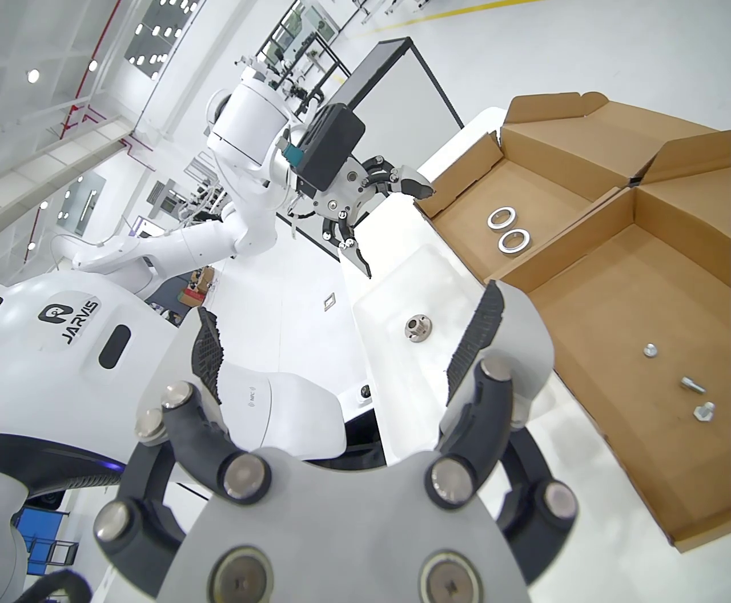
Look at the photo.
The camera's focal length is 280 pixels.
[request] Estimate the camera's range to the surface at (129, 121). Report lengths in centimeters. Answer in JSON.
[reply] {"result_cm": 512.3}
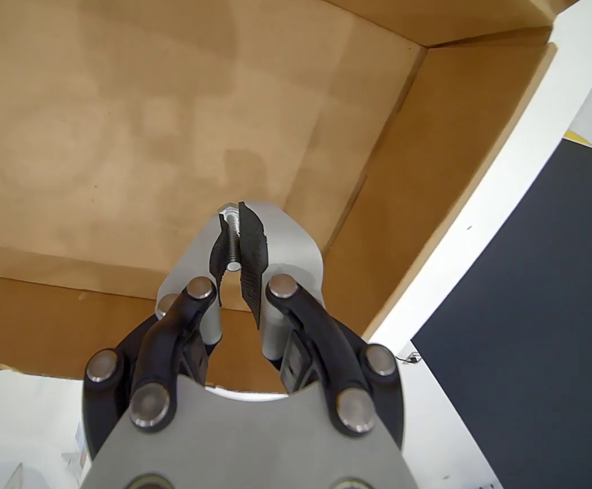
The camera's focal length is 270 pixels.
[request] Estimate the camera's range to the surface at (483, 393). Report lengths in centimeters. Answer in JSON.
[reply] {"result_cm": 78.5}
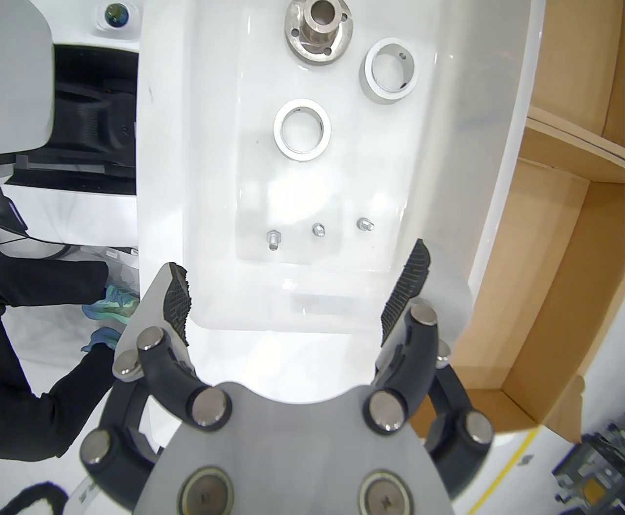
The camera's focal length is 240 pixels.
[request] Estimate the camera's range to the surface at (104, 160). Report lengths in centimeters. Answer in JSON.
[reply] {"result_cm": 56.9}
